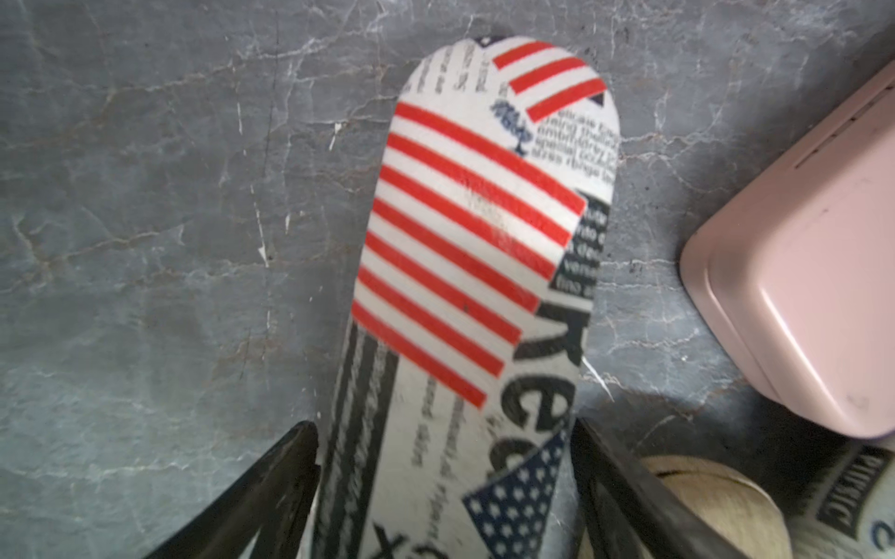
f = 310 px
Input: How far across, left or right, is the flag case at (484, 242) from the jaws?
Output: 0.8 cm right.
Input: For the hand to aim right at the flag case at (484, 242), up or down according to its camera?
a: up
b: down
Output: a
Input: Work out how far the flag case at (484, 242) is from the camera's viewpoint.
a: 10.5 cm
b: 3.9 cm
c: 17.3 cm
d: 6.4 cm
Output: d
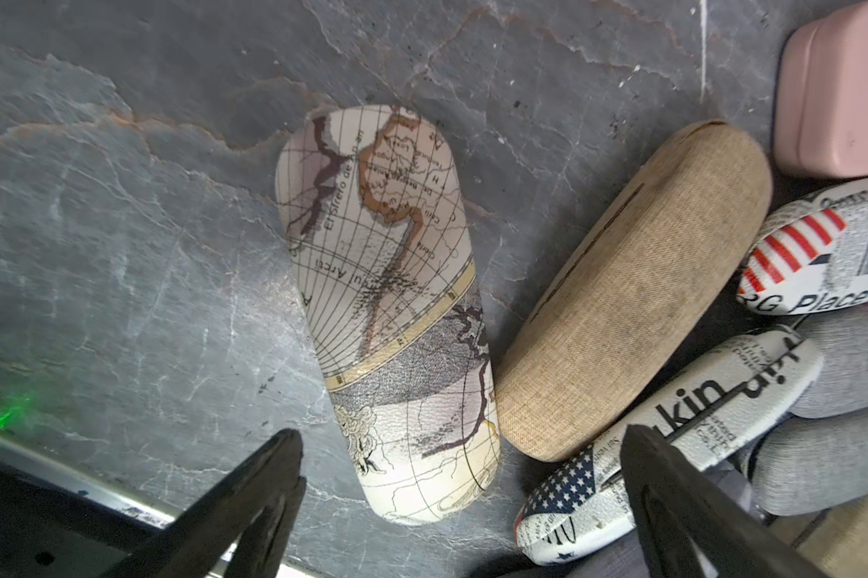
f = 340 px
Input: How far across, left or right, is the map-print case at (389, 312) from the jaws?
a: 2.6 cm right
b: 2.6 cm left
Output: b
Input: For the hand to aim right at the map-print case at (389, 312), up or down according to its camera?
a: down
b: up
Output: b
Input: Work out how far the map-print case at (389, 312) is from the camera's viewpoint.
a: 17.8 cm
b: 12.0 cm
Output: b
